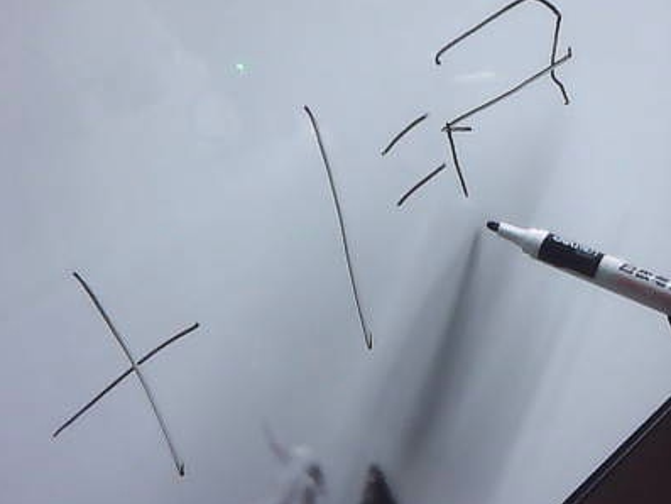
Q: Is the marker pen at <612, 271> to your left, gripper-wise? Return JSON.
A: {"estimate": false}
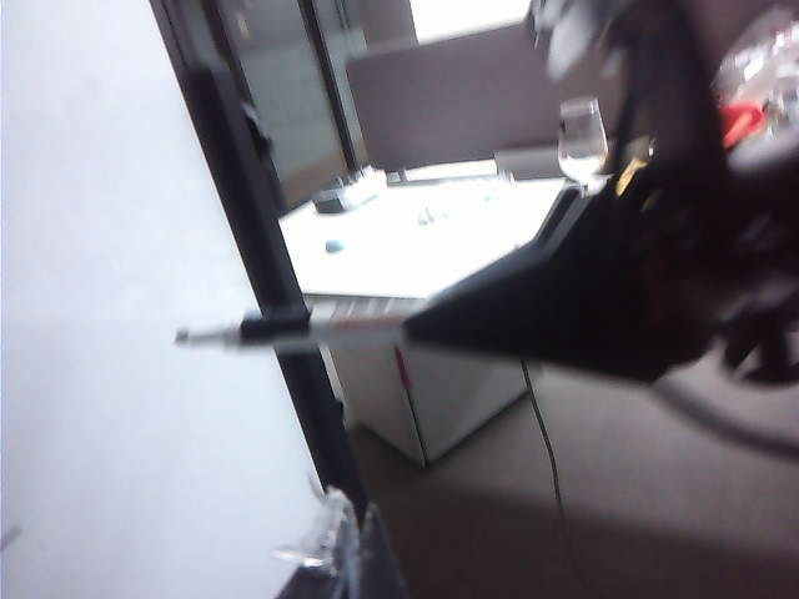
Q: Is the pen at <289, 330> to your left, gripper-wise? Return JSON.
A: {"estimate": true}
